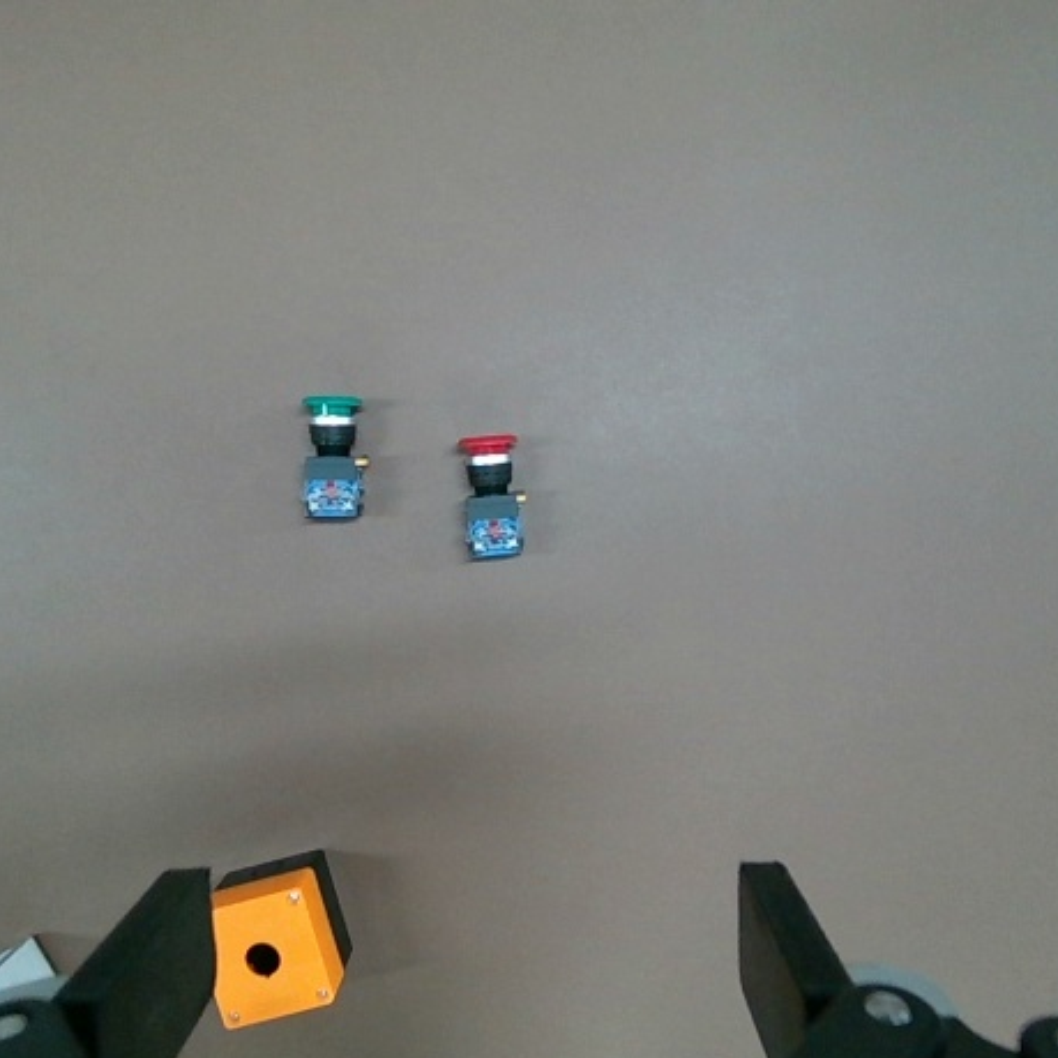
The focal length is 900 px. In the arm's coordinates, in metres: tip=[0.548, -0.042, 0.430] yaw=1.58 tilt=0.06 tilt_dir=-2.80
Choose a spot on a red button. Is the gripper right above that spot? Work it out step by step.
Red button: pixel (489, 496)
Spot straight below the gripper: (527, 609)
Offset right in the picture ≈ -0.022 m
Offset up in the picture ≈ 0.076 m
Picture right, in the arm's axes = (cos(yaw), sin(yaw)) = (cos(1.58), sin(1.58)) = (-0.009, 1.000)
Picture up, in the arm's axes = (-sin(yaw), cos(yaw)) = (-1.000, -0.009)
Move = offset right × picture right + offset up × picture up = -0.022 × (-0.009, 1.000) + 0.076 × (-1.000, -0.009) = (-0.076, -0.023) m
Target = tip + move = (0.548, -0.042) + (-0.076, -0.023) = (0.472, -0.065) m
Length of the move = √((-0.076)² + (-0.023)²) = 0.079 m
Lined up (within 0.02 m)? 0.079 ≥ 0.02, so no
